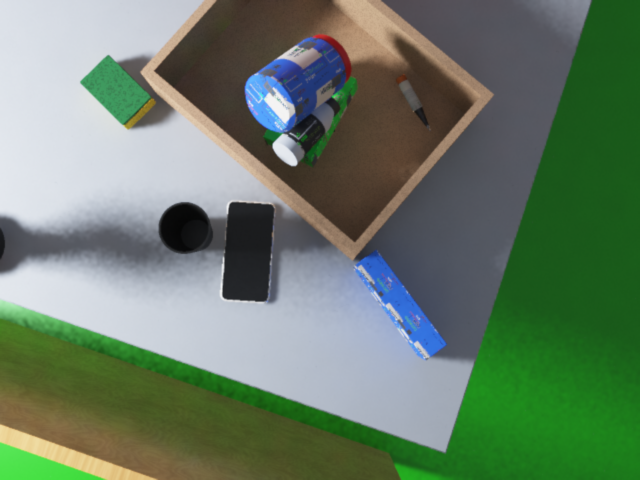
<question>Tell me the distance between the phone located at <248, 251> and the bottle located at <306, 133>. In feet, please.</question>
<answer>roughly 0.7 ft</answer>
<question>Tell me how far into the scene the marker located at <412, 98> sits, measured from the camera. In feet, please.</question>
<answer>roughly 4.1 ft</answer>
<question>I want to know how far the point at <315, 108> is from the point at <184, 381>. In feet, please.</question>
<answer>roughly 3.3 ft</answer>
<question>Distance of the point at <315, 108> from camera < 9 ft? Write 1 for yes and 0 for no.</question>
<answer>1</answer>
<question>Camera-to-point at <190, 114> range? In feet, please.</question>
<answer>roughly 3.8 ft</answer>
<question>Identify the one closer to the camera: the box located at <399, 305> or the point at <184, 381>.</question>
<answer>the box located at <399, 305></answer>
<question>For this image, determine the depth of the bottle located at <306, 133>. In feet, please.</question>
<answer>roughly 3.7 ft</answer>
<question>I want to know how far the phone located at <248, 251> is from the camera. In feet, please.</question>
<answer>roughly 4.1 ft</answer>
